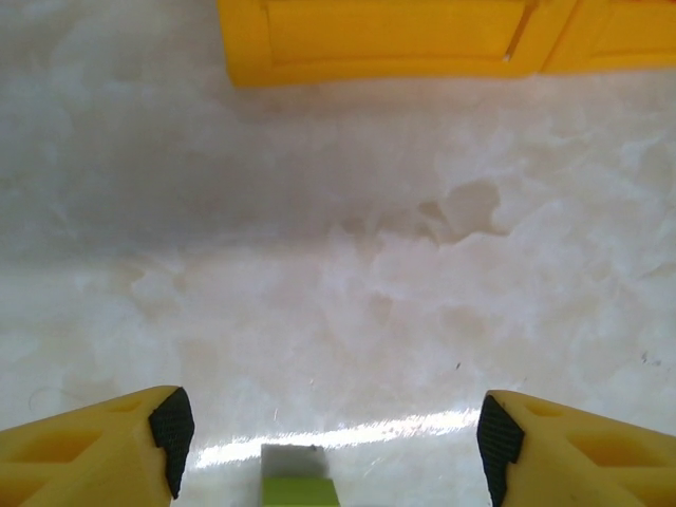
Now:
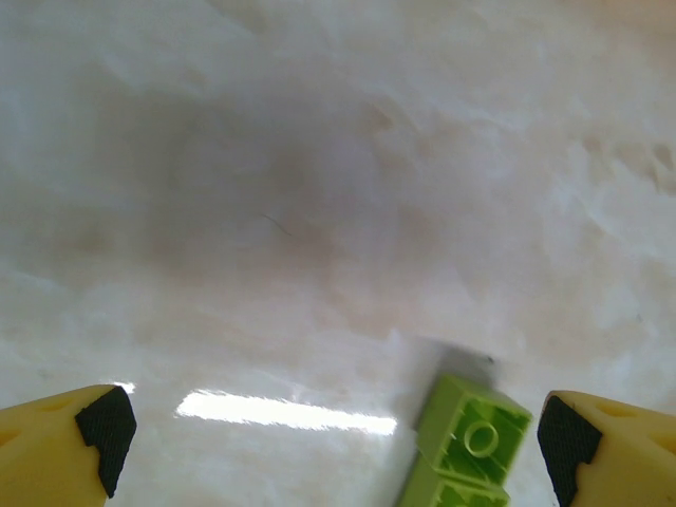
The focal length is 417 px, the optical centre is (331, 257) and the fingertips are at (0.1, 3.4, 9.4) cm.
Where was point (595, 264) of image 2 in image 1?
[393, 331]
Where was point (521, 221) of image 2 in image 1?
[301, 316]
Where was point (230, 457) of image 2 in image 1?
out of view
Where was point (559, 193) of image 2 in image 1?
[332, 280]
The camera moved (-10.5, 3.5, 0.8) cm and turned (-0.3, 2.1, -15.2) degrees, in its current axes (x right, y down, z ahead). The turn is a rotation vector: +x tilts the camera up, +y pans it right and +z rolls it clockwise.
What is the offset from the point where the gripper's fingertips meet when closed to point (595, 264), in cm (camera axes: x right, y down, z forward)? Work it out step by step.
In image 1: (393, 331)
Lens distortion: small
With the camera's turn undone = (393, 331) rotated by (0.3, -2.1, 15.2) degrees = (356, 340)
Parallax in x = 356 − 595 = -239 px
Pixels from centre = 356 − 331 = 25 px
Depth = (focal length × move right − pixels from centre × move ahead) / parallax = (417 × (-10.5) − 25 × 0.8) / (-239) = (-4378.5 − 20) / (-239) = -4398.5 / (-239) = 18.4 cm
Right of the camera ≈ 11.8 cm
Down from the camera ≈ 0.3 cm
From the fingertips = (right, down, depth) − fingertips = (11.8, 0.3, 18.4) − (0.1, 3.4, 9.4) = (11.7, -3.1, 9.0) cm
Between the fingers? no
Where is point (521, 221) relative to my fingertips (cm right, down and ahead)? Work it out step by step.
In image 1: (301, 316)
Lens distortion: small
With the camera's turn undone = (301, 316) rotated by (0.3, -2.1, 15.2) degrees = (272, 302)
Parallax in x = 272 − 521 = -249 px
Pixels from centre = 272 − 331 = -59 px
Depth = (focal length × move right − pixels from centre × move ahead) / parallax = (417 × (-10.5) − (-59) × 0.8) / (-249) = (-4378.5 − (-47.2)) / (-249) = -4331.3 / (-249) = 17.4 cm
Right of the camera = (x − centre x) × depth / focal length = (521 − 331) × 17.4 / 417 = 7.9 cm
Down from the camera = (y − centre y) × depth / focal length = (221 − 257) × 17.4 / 417 = -1.5 cm
From the fingertips = (right, down, depth) − fingertips = (7.9, -1.5, 17.4) − (0.1, 3.4, 9.4) = (7.8, -4.9, 8.0) cm
Between the fingers? no
